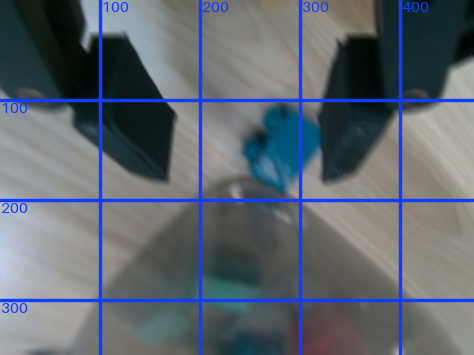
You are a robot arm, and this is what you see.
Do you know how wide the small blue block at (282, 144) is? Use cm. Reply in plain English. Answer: 2.4 cm wide.
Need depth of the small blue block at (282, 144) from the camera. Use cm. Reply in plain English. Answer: The depth is 13.0 cm.
